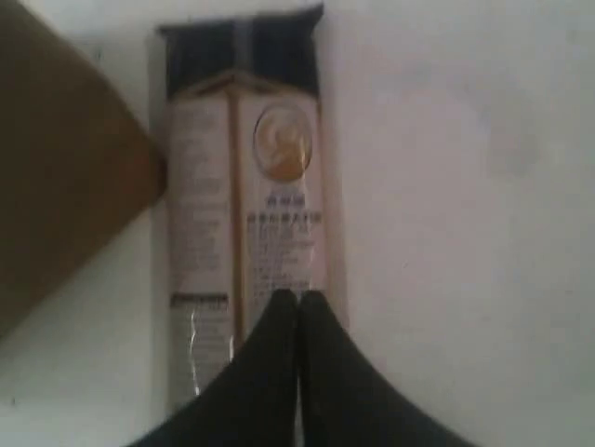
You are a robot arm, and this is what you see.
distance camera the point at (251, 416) 6.5 centimetres.
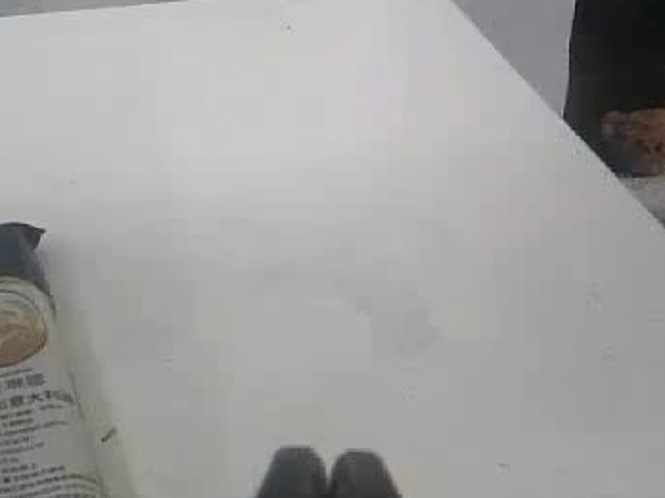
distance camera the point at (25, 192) 49.1 centimetres.
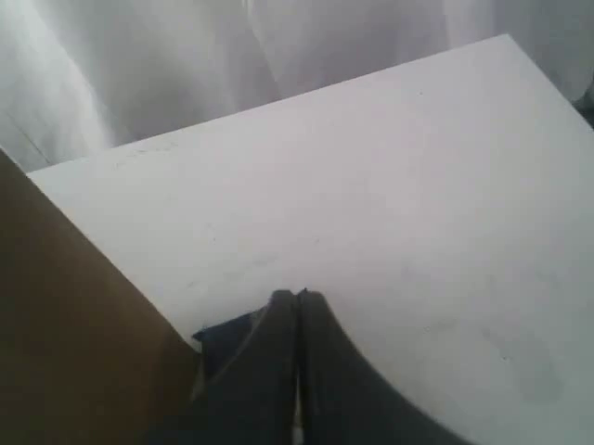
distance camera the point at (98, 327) 25.0 centimetres.
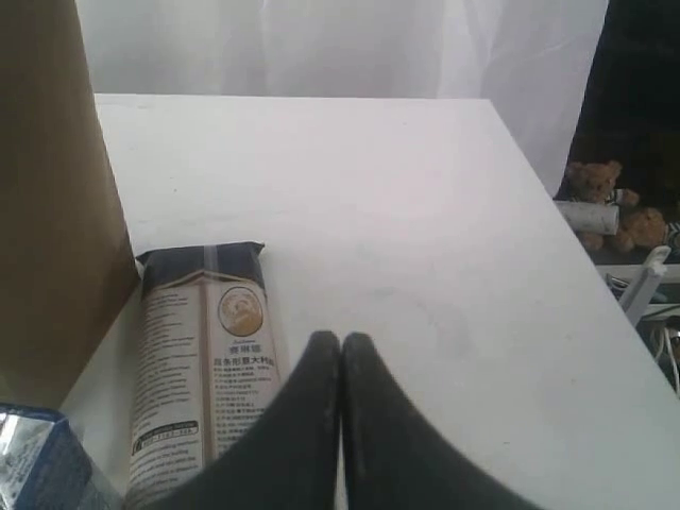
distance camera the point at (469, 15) 67.3 centimetres.
